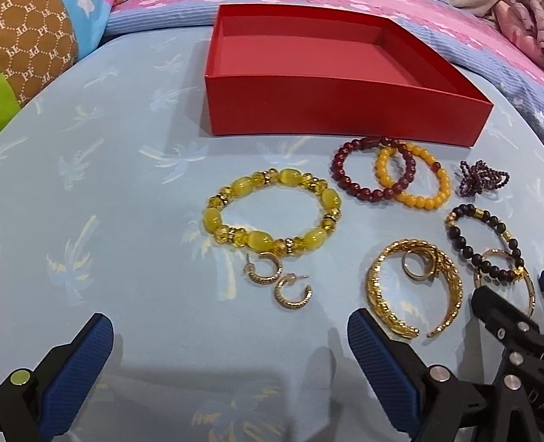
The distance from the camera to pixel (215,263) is 150 millimeters.
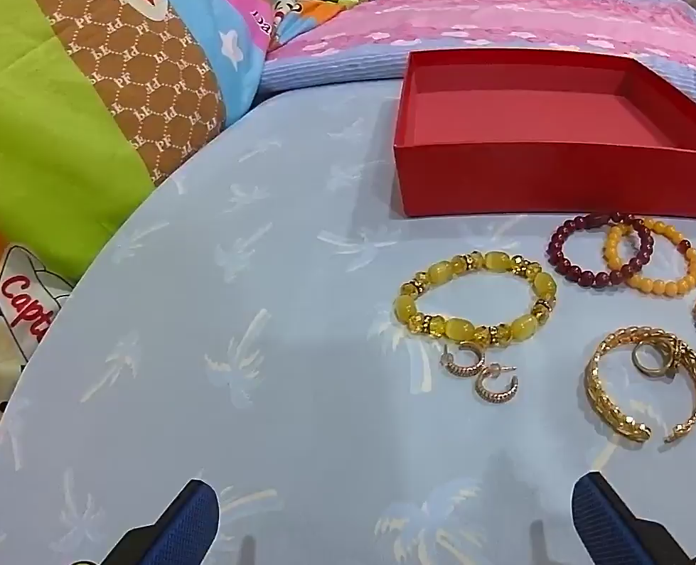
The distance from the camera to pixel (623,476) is 127 millimeters.
